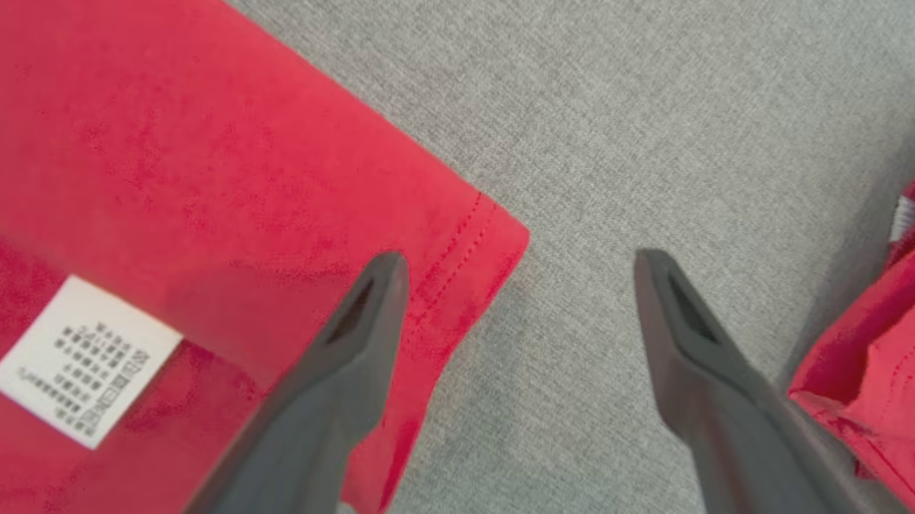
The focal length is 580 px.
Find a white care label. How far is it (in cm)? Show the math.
Pixel: (85, 358)
Endpoints: (39, 417), (126, 303)
Size in the image = √((126 − 39)² + (417 − 303)²) = 143 px
Actual size ≈ 2.9 cm
Depth = focal length × actual size / size in the image = 580 × 2.9 / 143 = 11.8 cm
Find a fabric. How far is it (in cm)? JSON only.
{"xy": [34, 121], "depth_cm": 11.3}
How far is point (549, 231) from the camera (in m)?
0.175
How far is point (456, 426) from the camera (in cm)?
16.7
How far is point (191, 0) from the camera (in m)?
0.124
